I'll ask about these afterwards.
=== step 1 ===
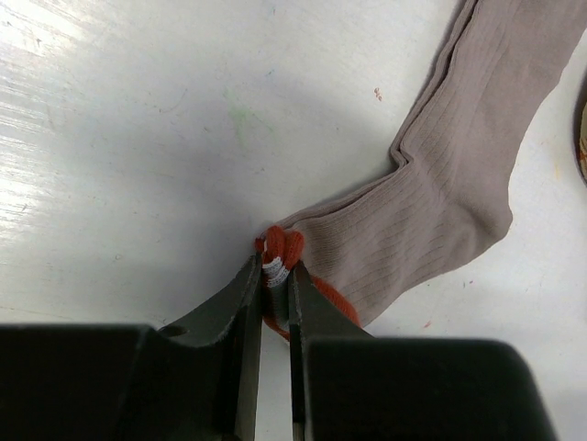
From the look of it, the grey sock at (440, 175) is 187 mm from the camera.
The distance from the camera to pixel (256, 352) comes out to 117 mm.
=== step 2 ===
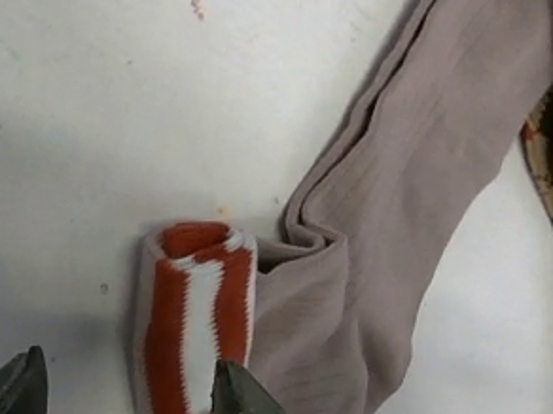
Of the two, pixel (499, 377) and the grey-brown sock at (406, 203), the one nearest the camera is the grey-brown sock at (406, 203).
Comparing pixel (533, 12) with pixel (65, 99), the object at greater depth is pixel (533, 12).
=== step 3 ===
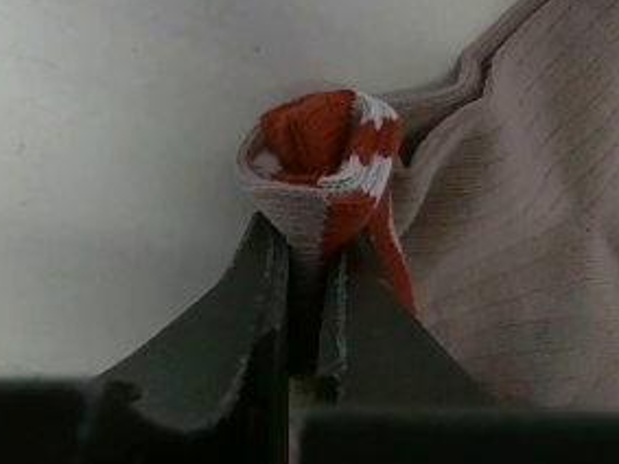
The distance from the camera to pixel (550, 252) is 186 mm.
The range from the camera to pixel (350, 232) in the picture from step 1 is 167 mm.
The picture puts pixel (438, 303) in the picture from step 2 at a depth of 316 mm.
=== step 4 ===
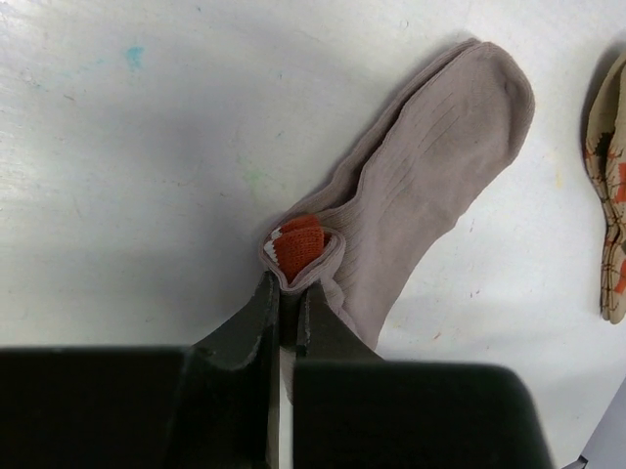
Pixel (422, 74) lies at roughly 166 mm from the camera.
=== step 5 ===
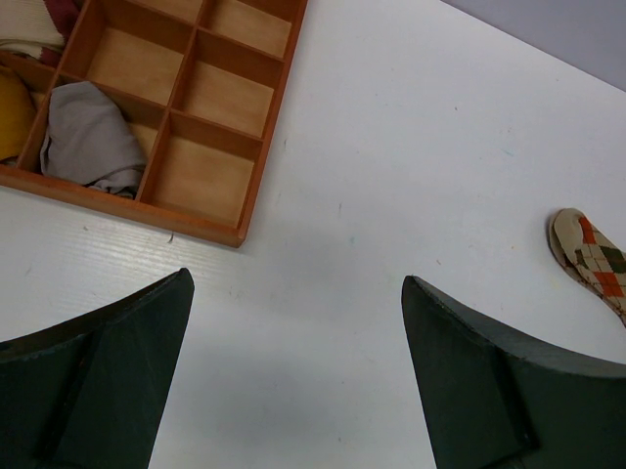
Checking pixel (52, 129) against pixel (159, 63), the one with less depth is pixel (52, 129).
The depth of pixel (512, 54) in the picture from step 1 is 185 mm.
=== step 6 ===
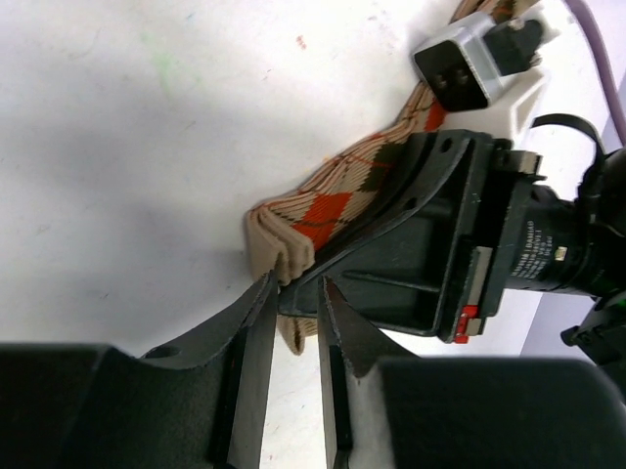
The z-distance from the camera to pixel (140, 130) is 133 mm.
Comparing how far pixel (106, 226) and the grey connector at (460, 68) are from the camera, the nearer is pixel (106, 226).
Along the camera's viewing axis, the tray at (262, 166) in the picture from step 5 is 331 mm out.
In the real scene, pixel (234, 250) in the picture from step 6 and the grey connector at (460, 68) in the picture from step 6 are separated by 144 mm, point to point.
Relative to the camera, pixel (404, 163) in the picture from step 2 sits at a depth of 275 mm.
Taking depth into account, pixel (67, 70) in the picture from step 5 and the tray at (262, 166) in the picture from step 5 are 172 mm apart.
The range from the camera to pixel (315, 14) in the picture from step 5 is 430 mm.
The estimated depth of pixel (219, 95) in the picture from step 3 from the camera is 154 mm.
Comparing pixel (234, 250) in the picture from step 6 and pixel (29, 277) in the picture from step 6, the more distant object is pixel (234, 250) in the picture from step 6.
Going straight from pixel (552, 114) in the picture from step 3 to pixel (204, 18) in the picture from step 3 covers 75 mm.
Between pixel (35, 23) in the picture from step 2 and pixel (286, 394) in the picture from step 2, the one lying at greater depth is pixel (286, 394) in the picture from step 2.
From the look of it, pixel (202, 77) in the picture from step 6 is 142 mm from the camera.
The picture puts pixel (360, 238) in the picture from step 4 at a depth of 173 mm.
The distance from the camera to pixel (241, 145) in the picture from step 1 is 137 mm.
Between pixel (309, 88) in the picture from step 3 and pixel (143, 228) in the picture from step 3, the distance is 40 mm.
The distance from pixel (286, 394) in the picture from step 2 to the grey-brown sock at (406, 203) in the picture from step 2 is 84 mm.
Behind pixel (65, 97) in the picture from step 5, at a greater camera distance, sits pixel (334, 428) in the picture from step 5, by 65 mm.
